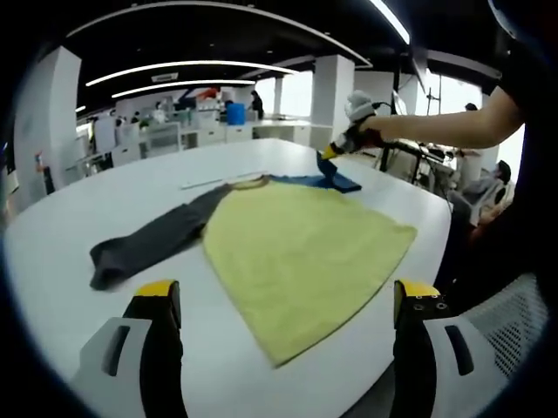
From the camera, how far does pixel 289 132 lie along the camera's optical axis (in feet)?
9.956

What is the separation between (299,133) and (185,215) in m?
3.035

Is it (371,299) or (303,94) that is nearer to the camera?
(371,299)

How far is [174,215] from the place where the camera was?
34.8cm

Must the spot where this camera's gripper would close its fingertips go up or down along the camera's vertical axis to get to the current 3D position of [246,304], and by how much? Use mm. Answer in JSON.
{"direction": "down", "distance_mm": 68}

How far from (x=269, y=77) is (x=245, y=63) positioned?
1.727 meters

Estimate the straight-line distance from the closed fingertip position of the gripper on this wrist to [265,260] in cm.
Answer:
14.4

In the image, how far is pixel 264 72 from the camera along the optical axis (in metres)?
5.479

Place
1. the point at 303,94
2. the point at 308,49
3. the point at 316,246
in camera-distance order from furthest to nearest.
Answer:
the point at 303,94
the point at 308,49
the point at 316,246

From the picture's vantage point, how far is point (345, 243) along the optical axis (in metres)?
0.305

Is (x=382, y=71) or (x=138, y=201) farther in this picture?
(x=382, y=71)

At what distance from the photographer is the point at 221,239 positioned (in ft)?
0.967

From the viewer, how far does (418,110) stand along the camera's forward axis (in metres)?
3.208

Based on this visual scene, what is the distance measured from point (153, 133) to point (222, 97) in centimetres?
514.0

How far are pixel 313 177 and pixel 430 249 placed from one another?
1.317 ft

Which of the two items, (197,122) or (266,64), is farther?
(266,64)

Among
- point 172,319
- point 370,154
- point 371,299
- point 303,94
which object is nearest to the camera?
point 172,319

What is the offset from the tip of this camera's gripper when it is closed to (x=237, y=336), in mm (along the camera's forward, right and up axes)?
(32, -50, -89)

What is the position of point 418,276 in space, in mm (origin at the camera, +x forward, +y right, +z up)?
(229, 214, -116)

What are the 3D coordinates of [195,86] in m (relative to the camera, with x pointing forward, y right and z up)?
(5.029, -3.238, 4.243)

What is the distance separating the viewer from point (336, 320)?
0.179 metres

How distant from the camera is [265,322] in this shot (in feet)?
0.577

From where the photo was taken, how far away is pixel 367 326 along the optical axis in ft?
0.554

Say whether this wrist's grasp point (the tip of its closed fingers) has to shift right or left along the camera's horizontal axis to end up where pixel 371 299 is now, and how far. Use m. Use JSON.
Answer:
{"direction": "right", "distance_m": 0.115}

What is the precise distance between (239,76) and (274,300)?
24.633ft

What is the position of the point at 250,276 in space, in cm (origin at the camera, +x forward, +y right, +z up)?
(23.4, -4.8, -9.6)

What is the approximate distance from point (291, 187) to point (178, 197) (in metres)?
0.304
